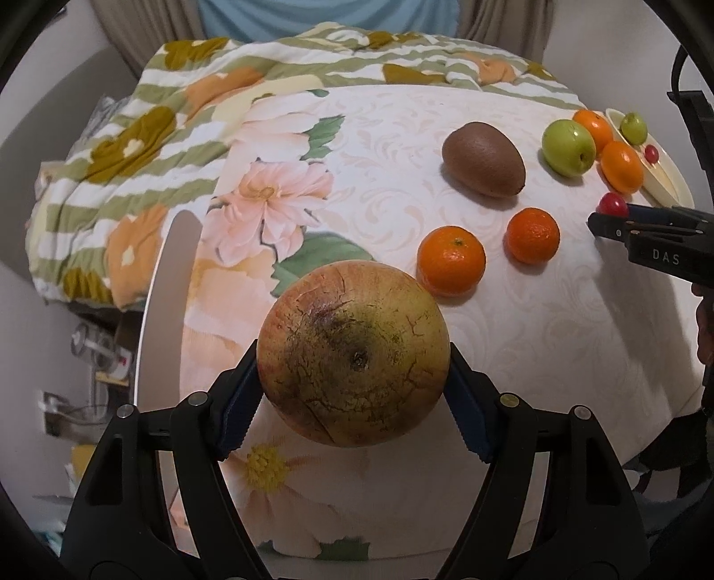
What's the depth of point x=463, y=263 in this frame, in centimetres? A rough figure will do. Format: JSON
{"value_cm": 13}
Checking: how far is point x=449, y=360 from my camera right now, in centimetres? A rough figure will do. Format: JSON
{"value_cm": 9}
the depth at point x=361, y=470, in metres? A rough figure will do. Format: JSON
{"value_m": 0.11}
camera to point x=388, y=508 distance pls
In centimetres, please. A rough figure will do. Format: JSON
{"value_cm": 10}
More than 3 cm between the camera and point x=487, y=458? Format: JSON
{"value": true}
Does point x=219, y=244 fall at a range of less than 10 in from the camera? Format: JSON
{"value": true}
